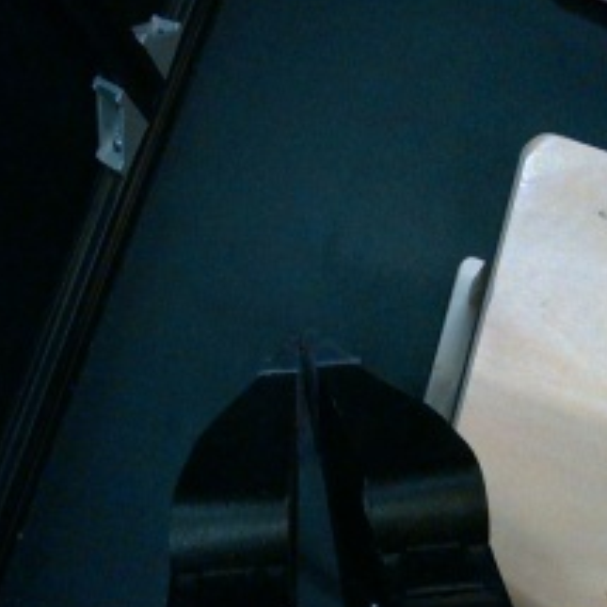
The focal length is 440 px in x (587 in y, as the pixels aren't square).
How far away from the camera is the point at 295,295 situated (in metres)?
0.234

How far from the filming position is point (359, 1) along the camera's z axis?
0.824 feet

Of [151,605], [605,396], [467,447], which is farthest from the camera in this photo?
[151,605]

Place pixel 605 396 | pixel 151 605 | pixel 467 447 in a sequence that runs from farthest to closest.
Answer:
pixel 151 605 > pixel 605 396 > pixel 467 447

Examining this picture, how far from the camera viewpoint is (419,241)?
0.749 ft

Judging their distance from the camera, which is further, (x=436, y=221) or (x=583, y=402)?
(x=436, y=221)

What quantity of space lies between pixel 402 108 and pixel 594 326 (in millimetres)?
151

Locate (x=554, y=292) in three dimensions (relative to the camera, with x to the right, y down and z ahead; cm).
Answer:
(6.6, -0.2, 11.7)

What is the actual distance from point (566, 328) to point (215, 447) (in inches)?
3.63

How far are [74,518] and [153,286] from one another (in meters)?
0.103

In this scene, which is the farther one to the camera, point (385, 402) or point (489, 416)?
point (489, 416)

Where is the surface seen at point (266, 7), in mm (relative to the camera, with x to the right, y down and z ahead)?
(-22, -134, 259)

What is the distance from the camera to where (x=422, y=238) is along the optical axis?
0.228m

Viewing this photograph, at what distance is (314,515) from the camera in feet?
0.723

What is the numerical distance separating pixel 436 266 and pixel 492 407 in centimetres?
11.6

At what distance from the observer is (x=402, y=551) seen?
0.237 ft

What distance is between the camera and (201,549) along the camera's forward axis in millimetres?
70

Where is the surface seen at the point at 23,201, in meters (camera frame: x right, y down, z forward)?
(-0.151, -0.041, 0.231)

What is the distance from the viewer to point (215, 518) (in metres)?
0.071

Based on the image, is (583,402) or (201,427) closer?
(583,402)

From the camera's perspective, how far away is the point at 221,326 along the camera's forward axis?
238 mm

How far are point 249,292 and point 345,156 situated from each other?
7.6 centimetres

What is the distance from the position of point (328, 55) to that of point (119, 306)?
0.528 feet
